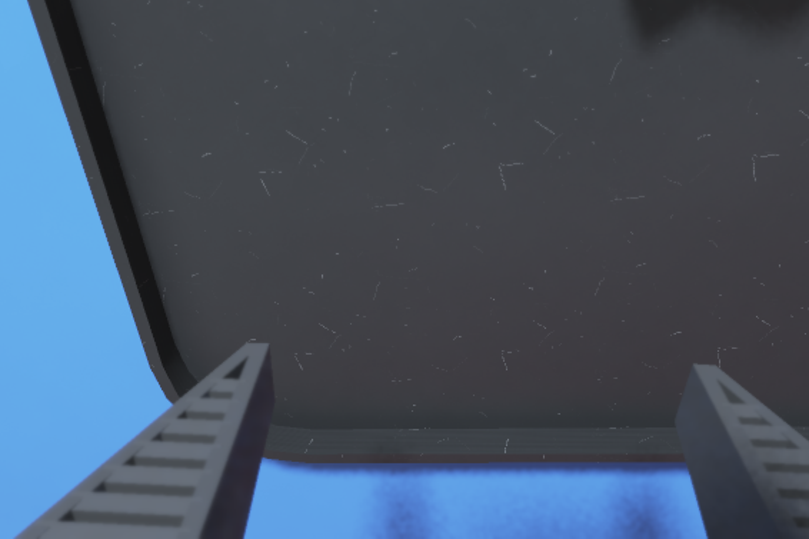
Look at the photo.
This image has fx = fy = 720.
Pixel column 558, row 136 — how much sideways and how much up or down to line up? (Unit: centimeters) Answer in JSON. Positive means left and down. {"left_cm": -2.2, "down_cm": -1.0}
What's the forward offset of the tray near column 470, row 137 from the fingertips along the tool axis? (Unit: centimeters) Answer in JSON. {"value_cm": 7.1}
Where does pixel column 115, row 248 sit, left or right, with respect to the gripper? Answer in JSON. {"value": "left"}
